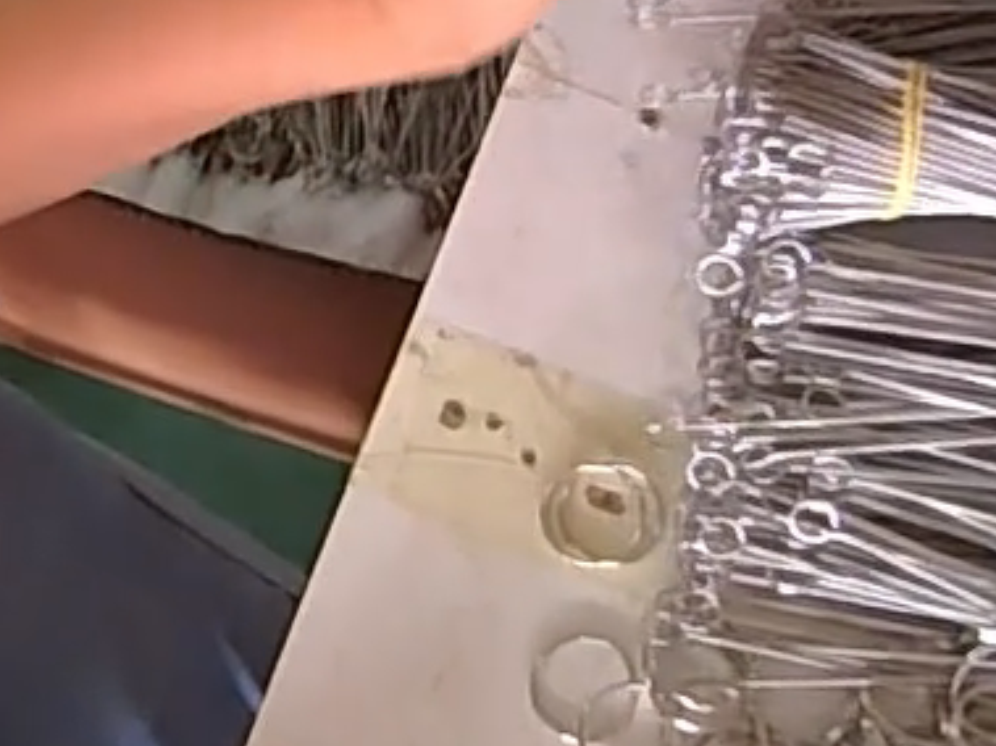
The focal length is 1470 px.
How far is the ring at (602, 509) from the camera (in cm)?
34.7
